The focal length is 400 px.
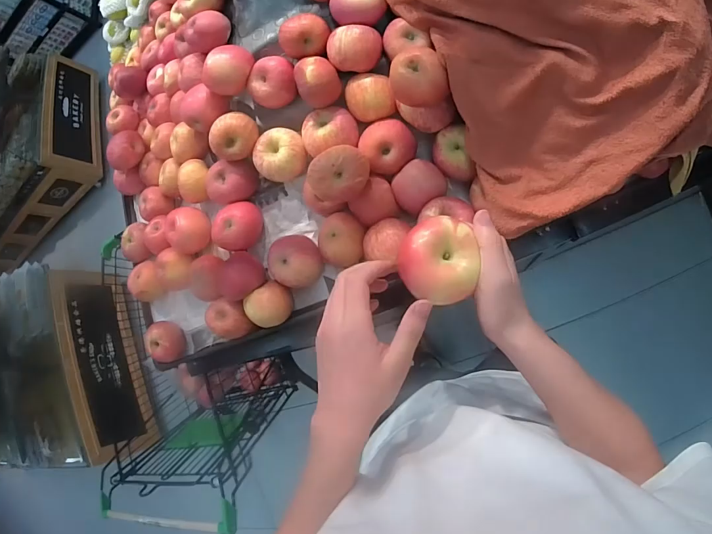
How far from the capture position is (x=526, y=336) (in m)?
0.337

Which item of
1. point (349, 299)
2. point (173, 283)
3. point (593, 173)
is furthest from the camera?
point (173, 283)

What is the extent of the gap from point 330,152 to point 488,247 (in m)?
0.254

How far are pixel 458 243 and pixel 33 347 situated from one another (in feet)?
5.954

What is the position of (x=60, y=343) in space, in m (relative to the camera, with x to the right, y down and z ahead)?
(-1.292, 0.329, 1.399)

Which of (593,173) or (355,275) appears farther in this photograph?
(593,173)

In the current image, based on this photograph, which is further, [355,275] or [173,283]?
[173,283]

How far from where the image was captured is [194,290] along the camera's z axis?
0.612m

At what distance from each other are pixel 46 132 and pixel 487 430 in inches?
93.00

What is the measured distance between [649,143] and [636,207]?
0.722 feet

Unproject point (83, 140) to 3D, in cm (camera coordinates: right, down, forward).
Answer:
(-155.9, -75.5, 186.1)

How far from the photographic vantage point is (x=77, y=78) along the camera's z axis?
1877 millimetres

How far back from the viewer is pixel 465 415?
392 mm

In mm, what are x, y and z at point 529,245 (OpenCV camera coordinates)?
(271, -34, 589)

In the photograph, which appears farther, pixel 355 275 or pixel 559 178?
pixel 559 178

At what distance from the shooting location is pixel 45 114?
1.617 m

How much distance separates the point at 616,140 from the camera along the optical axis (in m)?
0.388

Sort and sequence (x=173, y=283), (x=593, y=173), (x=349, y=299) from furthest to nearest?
(x=173, y=283), (x=593, y=173), (x=349, y=299)

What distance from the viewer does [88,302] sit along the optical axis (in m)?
1.593

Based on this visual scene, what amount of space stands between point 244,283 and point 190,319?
0.189 meters

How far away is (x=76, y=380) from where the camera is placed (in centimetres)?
139.1

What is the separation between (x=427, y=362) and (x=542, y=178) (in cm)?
94.0

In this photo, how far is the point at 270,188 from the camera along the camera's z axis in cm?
62.5
